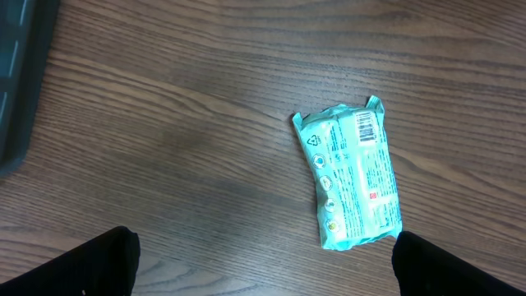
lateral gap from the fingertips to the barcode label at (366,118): Right 86 mm.
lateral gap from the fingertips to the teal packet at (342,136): Right 66 mm.
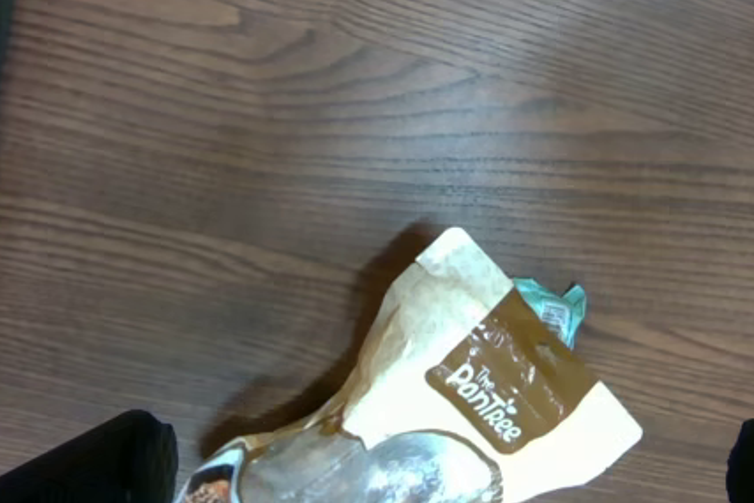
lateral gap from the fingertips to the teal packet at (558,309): Right 65 mm.
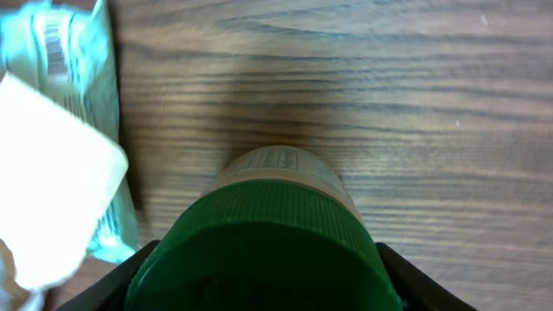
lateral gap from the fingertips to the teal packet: Left 92 mm.
